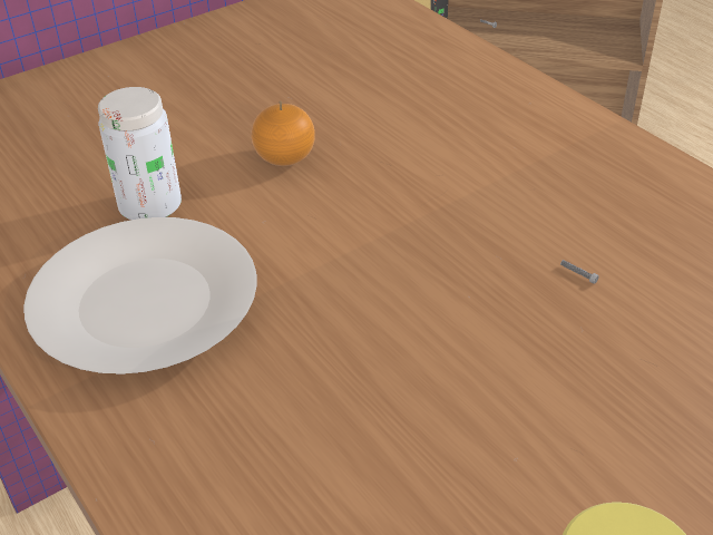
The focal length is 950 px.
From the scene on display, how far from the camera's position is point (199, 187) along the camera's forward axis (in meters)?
1.028

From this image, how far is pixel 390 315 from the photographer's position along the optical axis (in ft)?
2.861

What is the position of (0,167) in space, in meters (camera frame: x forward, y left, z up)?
(1.064, 0.401, 0.112)

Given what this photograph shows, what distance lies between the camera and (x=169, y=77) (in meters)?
1.207

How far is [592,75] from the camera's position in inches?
96.69

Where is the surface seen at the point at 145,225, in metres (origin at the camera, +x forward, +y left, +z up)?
(0.951, 0.213, 0.042)

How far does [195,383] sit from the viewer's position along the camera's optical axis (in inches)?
32.04

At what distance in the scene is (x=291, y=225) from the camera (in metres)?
0.975

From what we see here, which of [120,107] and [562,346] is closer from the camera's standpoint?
[562,346]

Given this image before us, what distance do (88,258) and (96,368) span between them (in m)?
0.159

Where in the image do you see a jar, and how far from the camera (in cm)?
[139, 153], 92.1 cm

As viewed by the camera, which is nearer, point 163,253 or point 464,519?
point 464,519

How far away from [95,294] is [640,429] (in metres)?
0.505

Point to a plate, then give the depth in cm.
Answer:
(140, 295), 89.3 cm

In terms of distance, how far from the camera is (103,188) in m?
1.030

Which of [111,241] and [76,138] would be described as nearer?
[111,241]

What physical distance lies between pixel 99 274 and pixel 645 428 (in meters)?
0.521

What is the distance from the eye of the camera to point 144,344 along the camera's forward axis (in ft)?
2.771

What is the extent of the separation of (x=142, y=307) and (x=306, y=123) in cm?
28.1
